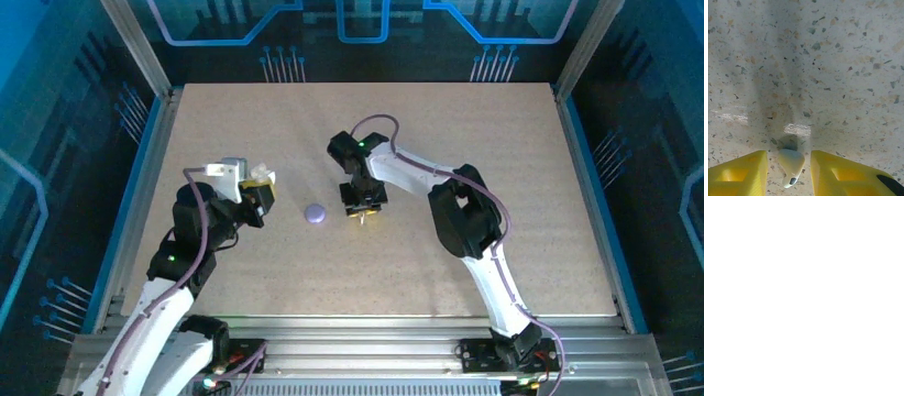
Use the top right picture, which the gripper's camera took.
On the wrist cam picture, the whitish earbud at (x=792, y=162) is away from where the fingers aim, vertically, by 0.1 cm down.
